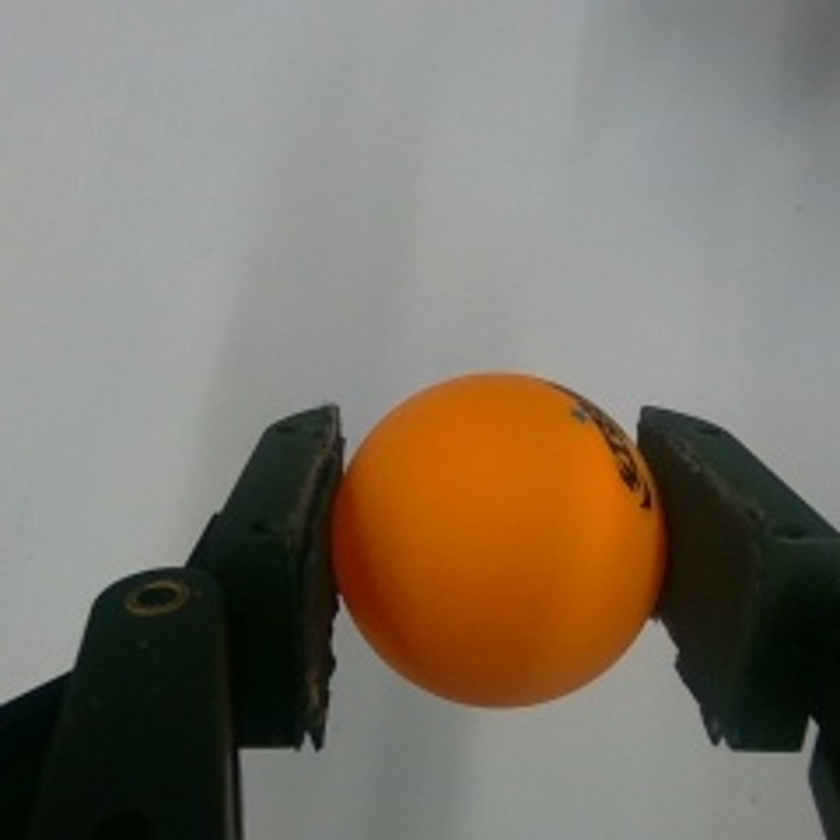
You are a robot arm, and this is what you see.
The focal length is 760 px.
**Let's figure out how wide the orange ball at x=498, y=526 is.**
My estimate is 0.033 metres.

